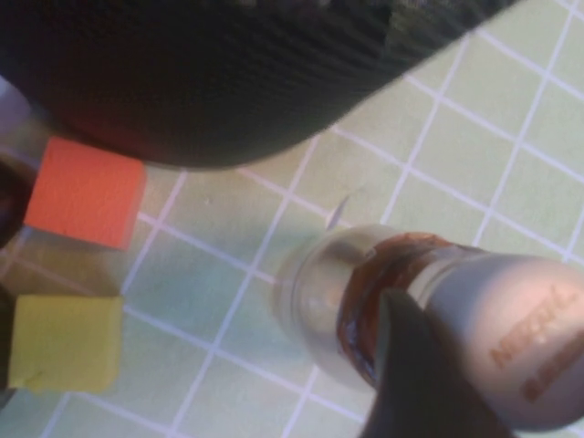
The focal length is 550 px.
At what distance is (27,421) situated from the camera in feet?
0.79

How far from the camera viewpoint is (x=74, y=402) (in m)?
0.25

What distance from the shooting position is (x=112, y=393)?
0.25m

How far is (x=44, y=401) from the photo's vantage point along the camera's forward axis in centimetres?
24.3

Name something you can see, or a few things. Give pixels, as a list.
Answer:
- bottle [315,292]
- orange block [85,192]
